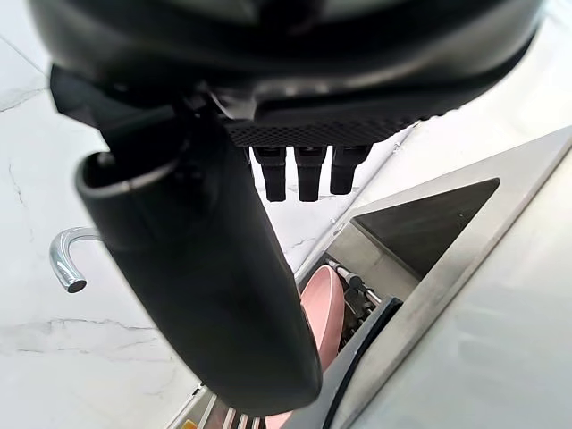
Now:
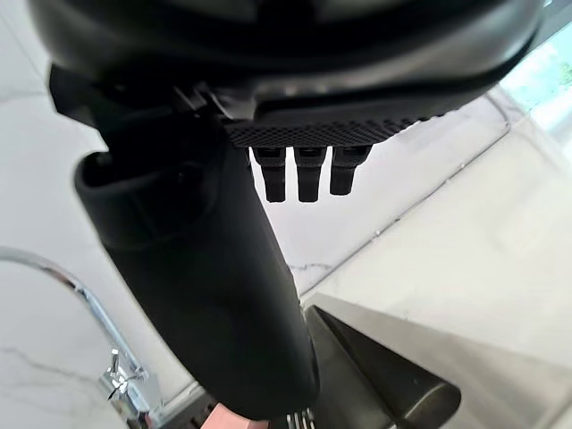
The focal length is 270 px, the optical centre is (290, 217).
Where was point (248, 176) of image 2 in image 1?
on the gripper
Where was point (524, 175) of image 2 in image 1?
[545, 48]
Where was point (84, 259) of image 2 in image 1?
hidden
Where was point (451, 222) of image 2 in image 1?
[480, 114]
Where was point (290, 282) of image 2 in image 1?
on the gripper
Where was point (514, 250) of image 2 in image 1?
[547, 126]
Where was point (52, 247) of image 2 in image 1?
hidden
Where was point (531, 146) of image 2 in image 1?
[546, 16]
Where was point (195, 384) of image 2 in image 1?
hidden
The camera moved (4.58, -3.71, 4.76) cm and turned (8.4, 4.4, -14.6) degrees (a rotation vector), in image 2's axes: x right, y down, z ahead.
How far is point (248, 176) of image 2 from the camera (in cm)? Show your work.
In image 1: it moves with the camera, so can't triangulate
Depth by eye ≈ 6.2 cm
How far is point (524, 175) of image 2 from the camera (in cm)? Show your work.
In image 1: (545, 48)
Lens distortion: too large to triangulate
Depth by eye ≈ 58.0 cm
